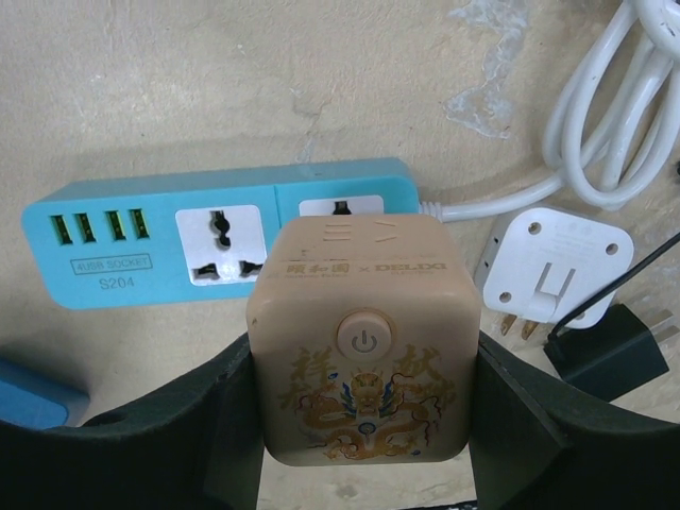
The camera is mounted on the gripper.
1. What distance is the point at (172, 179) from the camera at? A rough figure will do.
Around 20 centimeters
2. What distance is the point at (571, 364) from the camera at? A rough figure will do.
Around 22 centimeters
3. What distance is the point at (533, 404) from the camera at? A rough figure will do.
Around 8 centimeters
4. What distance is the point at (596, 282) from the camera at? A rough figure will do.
Around 21 centimeters
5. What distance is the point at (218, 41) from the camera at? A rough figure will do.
Around 19 centimeters
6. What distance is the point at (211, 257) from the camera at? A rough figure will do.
Around 19 centimeters
